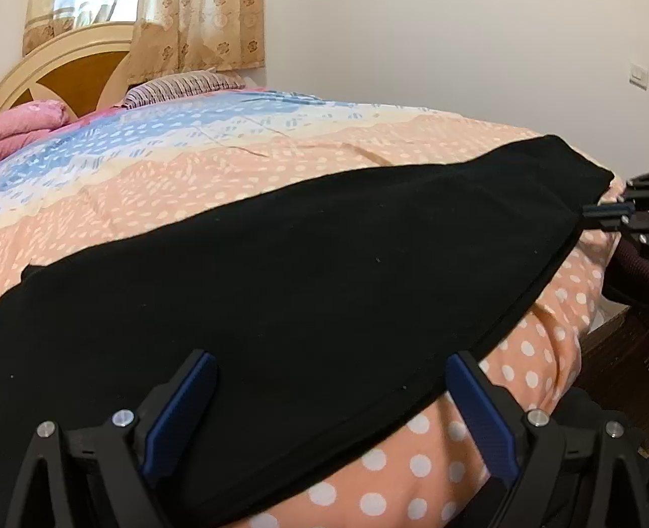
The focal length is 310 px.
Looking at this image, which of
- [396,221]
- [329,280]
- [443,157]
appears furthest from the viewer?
[443,157]

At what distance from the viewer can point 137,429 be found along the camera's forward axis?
0.209 ft

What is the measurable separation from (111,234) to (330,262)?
175mm

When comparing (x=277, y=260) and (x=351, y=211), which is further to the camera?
(x=351, y=211)

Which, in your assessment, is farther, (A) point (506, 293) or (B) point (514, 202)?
(B) point (514, 202)

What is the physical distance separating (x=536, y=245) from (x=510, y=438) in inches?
7.09

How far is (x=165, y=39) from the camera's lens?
120.8 cm

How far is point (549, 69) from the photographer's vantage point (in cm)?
83.3

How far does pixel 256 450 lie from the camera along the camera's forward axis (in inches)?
3.59

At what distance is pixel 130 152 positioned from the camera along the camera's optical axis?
42.1 cm

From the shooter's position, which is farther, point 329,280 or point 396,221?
point 396,221

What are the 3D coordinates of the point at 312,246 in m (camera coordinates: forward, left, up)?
(0.168, 0.007, 0.010)

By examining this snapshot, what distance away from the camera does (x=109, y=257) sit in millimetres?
143

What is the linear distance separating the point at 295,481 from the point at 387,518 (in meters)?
0.039

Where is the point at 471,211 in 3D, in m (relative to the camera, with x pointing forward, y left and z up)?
(0.208, -0.108, 0.039)

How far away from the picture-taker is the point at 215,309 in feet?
0.439

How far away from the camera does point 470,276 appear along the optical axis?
16.4cm

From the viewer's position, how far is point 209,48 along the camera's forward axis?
4.638 ft

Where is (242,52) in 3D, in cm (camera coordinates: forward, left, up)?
(157.0, 52.0, 133.3)

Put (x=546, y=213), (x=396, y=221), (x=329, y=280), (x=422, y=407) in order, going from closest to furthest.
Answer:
(x=422, y=407), (x=329, y=280), (x=396, y=221), (x=546, y=213)

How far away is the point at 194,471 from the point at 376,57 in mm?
1915

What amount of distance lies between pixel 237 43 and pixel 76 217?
1855 mm

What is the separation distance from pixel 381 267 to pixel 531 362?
108 millimetres
